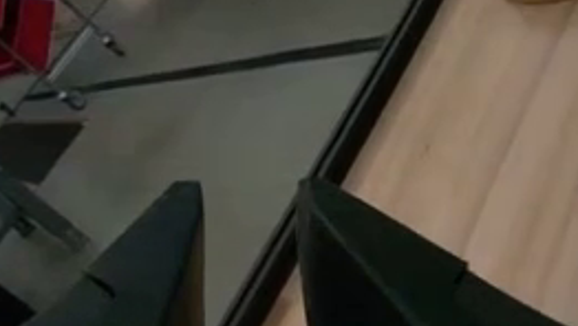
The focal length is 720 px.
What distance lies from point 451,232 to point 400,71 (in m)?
0.192

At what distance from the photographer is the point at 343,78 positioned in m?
2.399

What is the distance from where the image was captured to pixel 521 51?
1.798ft

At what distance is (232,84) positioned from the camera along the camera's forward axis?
291.1 centimetres

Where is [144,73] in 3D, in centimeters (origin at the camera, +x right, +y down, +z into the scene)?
(-76.0, -46.6, 366.1)

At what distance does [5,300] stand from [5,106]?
2.530m

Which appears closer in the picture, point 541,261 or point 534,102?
point 541,261

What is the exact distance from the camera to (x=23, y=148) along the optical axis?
4107 mm

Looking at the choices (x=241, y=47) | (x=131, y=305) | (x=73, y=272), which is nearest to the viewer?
(x=131, y=305)

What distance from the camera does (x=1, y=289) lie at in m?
2.373

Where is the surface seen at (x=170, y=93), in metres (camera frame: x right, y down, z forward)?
(-0.549, -0.320, 3.255)

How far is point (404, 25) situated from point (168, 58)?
3.054 m

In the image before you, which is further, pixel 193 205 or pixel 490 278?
pixel 490 278

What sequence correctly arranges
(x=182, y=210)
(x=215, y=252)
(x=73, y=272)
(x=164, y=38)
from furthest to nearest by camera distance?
(x=164, y=38)
(x=73, y=272)
(x=215, y=252)
(x=182, y=210)

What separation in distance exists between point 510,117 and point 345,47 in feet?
6.700

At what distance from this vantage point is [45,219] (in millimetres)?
2767

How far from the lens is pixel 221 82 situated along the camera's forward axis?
9.751 ft

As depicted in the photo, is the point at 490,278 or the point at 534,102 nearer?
the point at 490,278

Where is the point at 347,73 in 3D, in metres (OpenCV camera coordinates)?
(0.184, -0.297, 2.399)

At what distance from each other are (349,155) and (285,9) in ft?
8.365

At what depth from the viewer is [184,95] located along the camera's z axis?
3.142m

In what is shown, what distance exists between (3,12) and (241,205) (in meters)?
2.052

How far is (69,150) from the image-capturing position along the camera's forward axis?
11.853ft
